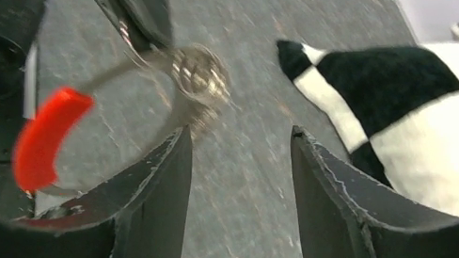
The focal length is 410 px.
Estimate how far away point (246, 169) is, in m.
0.54
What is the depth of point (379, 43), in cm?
79.1
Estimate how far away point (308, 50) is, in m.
0.65
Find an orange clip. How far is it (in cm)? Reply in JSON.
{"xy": [43, 134], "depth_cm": 15.9}
